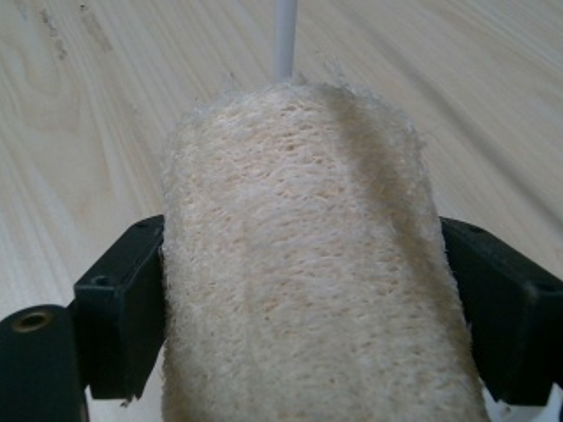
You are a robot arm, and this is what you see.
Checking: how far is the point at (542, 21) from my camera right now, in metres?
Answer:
Estimated at 0.258 m.
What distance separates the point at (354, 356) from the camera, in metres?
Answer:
0.063 m, roughly.
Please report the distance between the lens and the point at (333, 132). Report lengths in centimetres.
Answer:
Somewhere near 7.5 cm.
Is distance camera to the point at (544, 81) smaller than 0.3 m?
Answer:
yep
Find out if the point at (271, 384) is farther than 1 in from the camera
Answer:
yep
